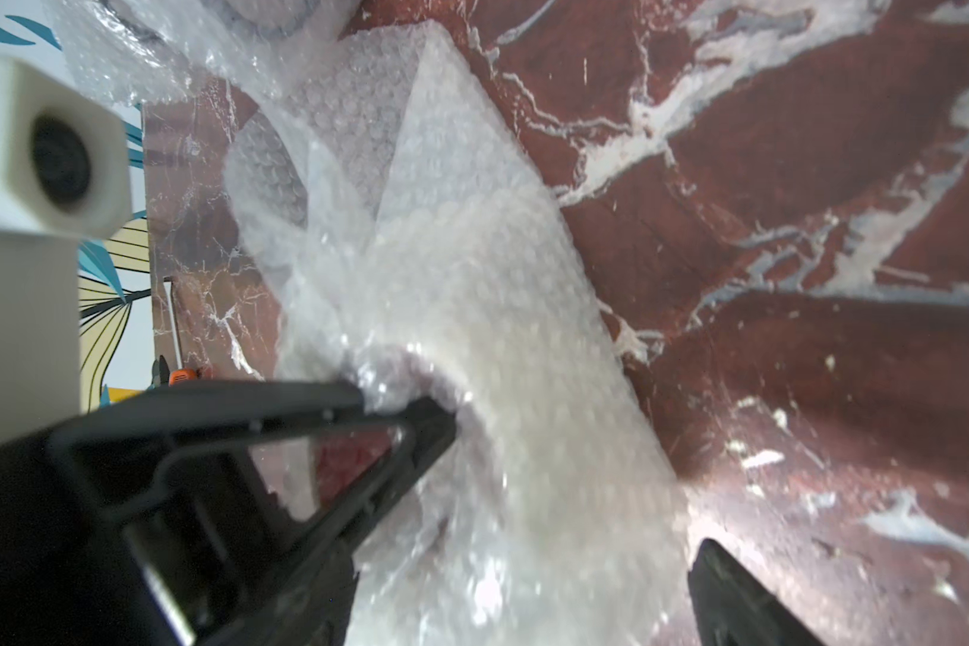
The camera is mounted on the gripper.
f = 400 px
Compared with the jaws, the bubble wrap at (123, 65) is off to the left.
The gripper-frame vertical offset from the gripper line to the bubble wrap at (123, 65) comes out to 11.3 cm up.
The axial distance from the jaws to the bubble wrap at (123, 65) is 20.5 cm.
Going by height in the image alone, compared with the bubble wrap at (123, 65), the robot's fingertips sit lower.
